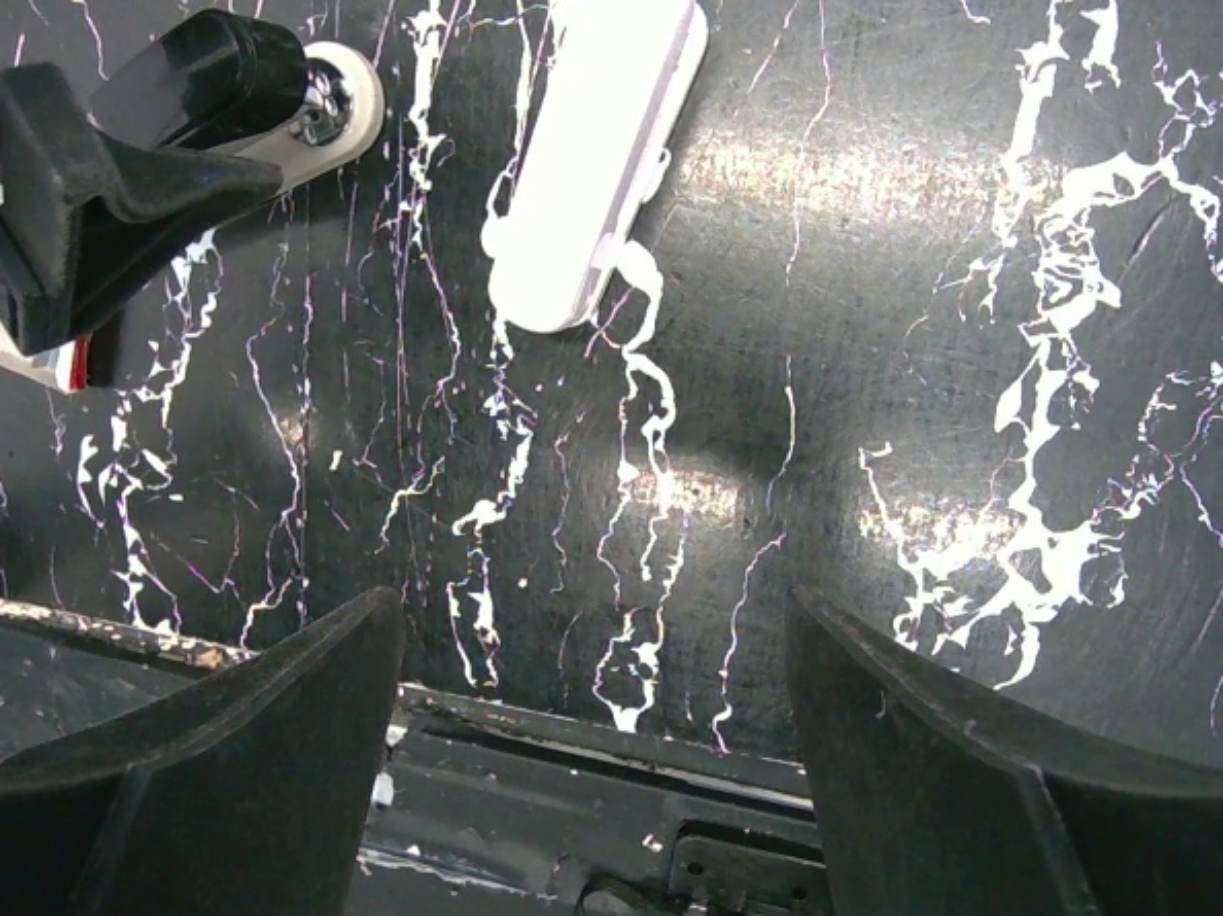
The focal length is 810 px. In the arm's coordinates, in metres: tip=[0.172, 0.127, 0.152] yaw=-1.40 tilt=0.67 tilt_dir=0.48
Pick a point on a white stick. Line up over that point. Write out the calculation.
White stick: pixel (598, 155)
Spot straight below the gripper: (688, 471)
Offset right in the picture ≈ -0.022 m
Offset up in the picture ≈ 0.096 m
Picture right, in the arm's axes = (cos(yaw), sin(yaw)) = (cos(-1.40), sin(-1.40)) = (0.170, -0.985)
Picture up, in the arm's axes = (-sin(yaw), cos(yaw)) = (0.985, 0.170)
Move = offset right * picture right + offset up * picture up = -0.022 * (0.170, -0.985) + 0.096 * (0.985, 0.170) = (0.091, 0.038) m
Target = tip + move = (0.172, 0.127) + (0.091, 0.038) = (0.263, 0.165) m
Length of the move = sqrt(0.091^2 + 0.038^2) = 0.099 m
Lined up before moving (within 0.02 m)? 0.099 >= 0.02, so no
